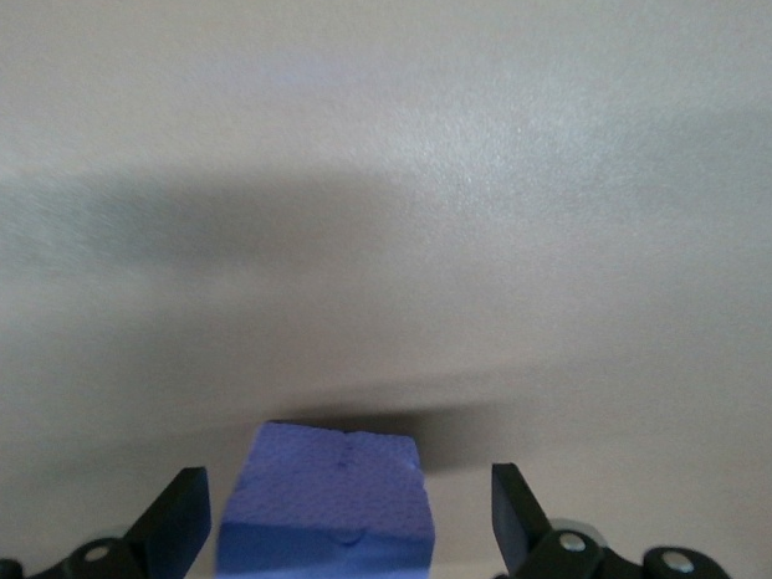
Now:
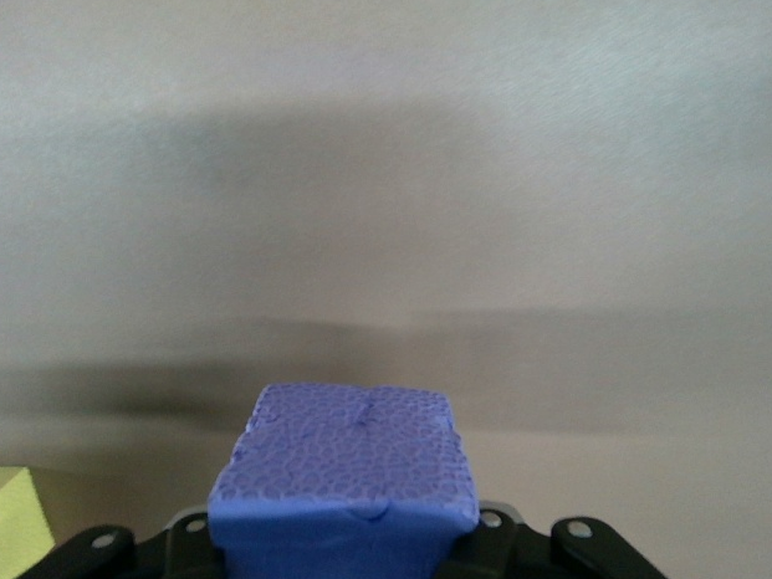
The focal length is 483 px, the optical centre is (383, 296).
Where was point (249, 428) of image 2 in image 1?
moved
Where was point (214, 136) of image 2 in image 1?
out of view
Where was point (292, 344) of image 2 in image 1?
out of view
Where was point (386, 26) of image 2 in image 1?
out of view
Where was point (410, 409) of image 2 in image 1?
moved
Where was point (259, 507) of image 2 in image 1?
moved
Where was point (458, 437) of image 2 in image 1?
moved
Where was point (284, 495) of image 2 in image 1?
moved
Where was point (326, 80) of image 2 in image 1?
out of view
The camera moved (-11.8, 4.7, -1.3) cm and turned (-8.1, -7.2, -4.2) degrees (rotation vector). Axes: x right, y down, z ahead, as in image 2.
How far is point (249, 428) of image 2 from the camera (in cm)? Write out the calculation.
Match in image 1: it moved, so can't triangulate
Depth by eye ≈ 13.0 cm
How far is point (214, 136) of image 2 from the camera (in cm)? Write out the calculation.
Match in image 1: out of view, so can't triangulate
Depth by eye ≈ 20.2 cm
